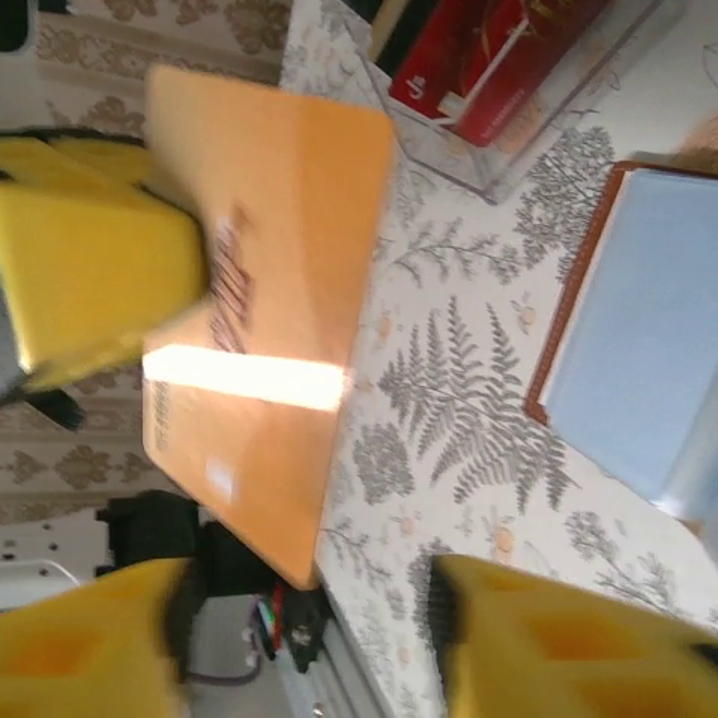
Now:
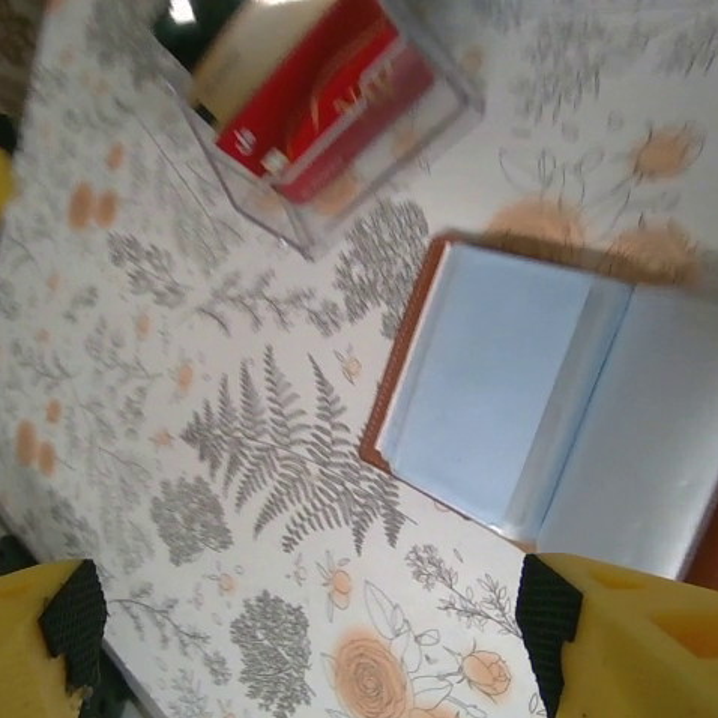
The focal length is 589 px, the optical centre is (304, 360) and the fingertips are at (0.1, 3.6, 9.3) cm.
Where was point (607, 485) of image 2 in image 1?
out of view
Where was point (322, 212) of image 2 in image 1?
[506, 151]
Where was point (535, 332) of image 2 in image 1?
out of view
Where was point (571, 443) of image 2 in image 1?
out of view
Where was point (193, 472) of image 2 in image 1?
[386, 419]
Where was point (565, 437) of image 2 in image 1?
out of view
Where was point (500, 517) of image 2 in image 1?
[658, 490]
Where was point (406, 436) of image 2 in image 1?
[564, 390]
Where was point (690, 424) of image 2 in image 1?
out of view
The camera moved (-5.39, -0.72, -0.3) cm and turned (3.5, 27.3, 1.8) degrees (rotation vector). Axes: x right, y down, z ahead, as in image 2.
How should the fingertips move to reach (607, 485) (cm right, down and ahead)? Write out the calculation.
In image 1: out of view, so can't triangulate
Estimated depth ≈ 19.3 cm
Right of the camera = (x - centre x) · depth / focal length = (607 - 304) · 19.3 / 589 = 9.9 cm
Down from the camera = (y - centre y) · depth / focal length = (485 - 360) · 19.3 / 589 = 4.1 cm
From the fingertips = (right, down, depth) - fingertips = (9.9, 4.1, 19.3) - (0.1, 3.6, 9.3) = (9.8, 0.5, 10.0) cm
Would the fingertips close on that exact spot? no
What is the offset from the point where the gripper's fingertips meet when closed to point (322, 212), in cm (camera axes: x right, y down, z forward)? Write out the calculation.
In image 1: (506, 151)
Lens distortion: small
Corrected for the turn = (506, 151) rotated by (-3.5, -27.3, -1.8) degrees = (211, 197)
Disparity in x = 211 - 322 = -111 px
Pixels from centre = 211 - 304 = -93 px
Depth = (focal length · move right - pixels from centre · move ahead) / disparity = (589 · (-5.39) - (-93) · (-0.3)) / (-111) = (-3174.71 - 27.9) / (-111) = -3202.61 / (-111) = 28.9 cm
Right of the camera = (x - centre x) · depth / focal length = (322 - 304) · 28.9 / 589 = 0.9 cm
Down from the camera = (y - centre y) · depth / focal length = (212 - 360) · 28.9 / 589 = -7.3 cm
From the fingertips = (right, down, depth) - fingertips = (0.9, -7.3, 28.9) - (0.1, 3.6, 9.3) = (0.8, -10.9, 19.6) cm
Would the fingertips close on that exact spot? no
